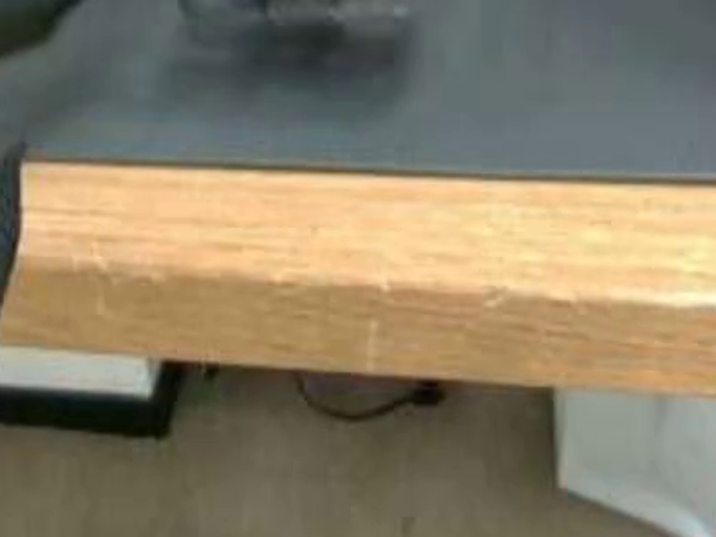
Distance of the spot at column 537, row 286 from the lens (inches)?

It's 8.0 in away.

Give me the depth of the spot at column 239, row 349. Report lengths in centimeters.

Around 21.8 cm.

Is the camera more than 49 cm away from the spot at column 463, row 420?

Yes.

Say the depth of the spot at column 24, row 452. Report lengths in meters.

I'd say 1.199 m.

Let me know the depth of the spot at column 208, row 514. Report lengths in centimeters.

113.6 cm, roughly.

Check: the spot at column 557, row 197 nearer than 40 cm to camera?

Yes.

